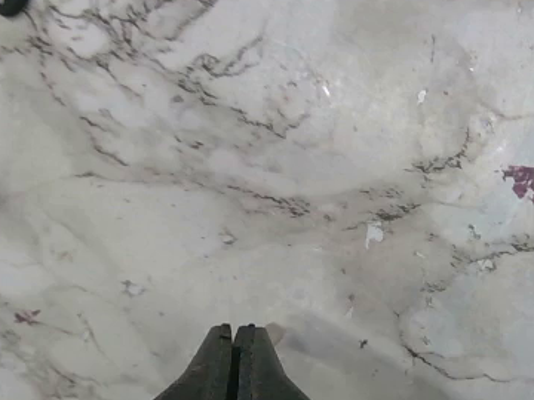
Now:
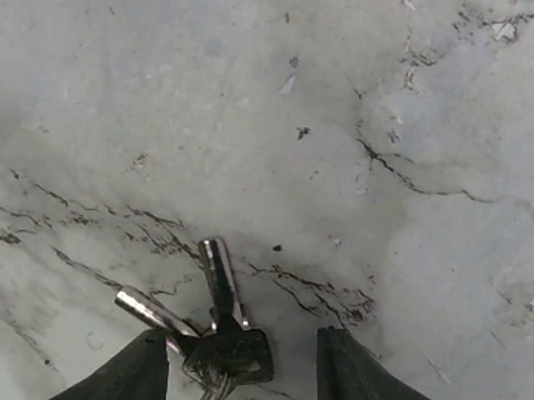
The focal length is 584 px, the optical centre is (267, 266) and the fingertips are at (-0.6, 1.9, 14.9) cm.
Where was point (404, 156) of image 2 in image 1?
[436, 353]
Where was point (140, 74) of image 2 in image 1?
[253, 314]
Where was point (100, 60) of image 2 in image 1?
[228, 308]
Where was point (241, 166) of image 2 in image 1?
[324, 371]
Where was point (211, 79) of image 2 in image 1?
[299, 313]
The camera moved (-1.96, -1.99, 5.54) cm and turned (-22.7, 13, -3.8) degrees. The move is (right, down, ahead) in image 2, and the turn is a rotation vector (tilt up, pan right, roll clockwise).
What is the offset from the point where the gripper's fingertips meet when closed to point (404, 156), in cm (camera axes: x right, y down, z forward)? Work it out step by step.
In image 1: (436, 353)
Lens distortion: small
Without the rotation = (436, 353) rotated by (22.7, -13, 3.8) degrees = (301, 125)
Disparity in x = 301 - 404 = -103 px
Pixels from centre = 301 - 267 = 34 px
Depth = (focal length * move right - pixels from centre * move ahead) / disparity = (584 * (-1.96) - 34 * 5.54) / (-103) = (-1144.64 - 188.36) / (-103) = -1333 / (-103) = 12.9 cm
Right of the camera = (x - centre x) * depth / focal length = (404 - 267) * 12.9 / 584 = 3.0 cm
Down from the camera = (y - centre y) * depth / focal length = (156 - 266) * 12.9 / 584 = -2.4 cm
Offset = (right, down, depth) - fingertips = (3.0, -2.4, 12.9) - (-0.6, 1.9, 14.9) = (3.6, -4.3, -2.0) cm
Between the fingers? no
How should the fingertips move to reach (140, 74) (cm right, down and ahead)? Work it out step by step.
In image 1: (253, 314)
Lens distortion: small
Without the rotation = (253, 314) rotated by (22.7, -13, 3.8) degrees = (116, 67)
Disparity in x = 116 - 140 = -24 px
Pixels from centre = 116 - 267 = -151 px
Depth = (focal length * move right - pixels from centre * move ahead) / disparity = (584 * (-1.96) - (-151) * 5.54) / (-24) = (-1144.64 - (-836.54)) / (-24) = -308.1 / (-24) = 12.8 cm
Right of the camera = (x - centre x) * depth / focal length = (140 - 267) * 12.8 / 584 = -2.8 cm
Down from the camera = (y - centre y) * depth / focal length = (74 - 266) * 12.8 / 584 = -4.2 cm
Offset = (right, down, depth) - fingertips = (-2.8, -4.2, 12.8) - (-0.6, 1.9, 14.9) = (-2.2, -6.1, -2.1) cm
Between the fingers? no
